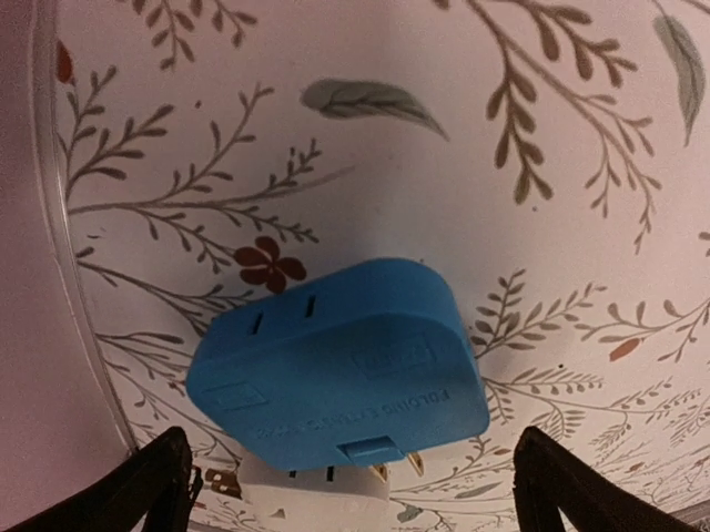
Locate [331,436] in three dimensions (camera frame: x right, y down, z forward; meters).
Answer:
(-0.005, 0.043, 0.086)

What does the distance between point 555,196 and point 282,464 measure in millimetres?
99

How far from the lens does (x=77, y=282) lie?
0.276 ft

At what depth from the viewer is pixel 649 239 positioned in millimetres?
70

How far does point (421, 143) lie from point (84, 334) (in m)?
0.109

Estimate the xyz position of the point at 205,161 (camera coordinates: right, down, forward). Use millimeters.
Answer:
(-27, -19, 65)

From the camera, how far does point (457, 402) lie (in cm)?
7.7

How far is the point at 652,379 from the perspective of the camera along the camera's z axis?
0.326 feet

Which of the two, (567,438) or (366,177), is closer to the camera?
(366,177)

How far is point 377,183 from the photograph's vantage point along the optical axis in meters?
0.067

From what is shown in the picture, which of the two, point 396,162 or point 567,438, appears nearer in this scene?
point 396,162

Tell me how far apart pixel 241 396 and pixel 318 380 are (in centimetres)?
1.9

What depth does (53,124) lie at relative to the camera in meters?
0.060

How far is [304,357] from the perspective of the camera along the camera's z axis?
7.0 cm

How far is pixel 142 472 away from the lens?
68 millimetres

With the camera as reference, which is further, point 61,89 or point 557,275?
point 557,275

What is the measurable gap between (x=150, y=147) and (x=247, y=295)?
0.126ft
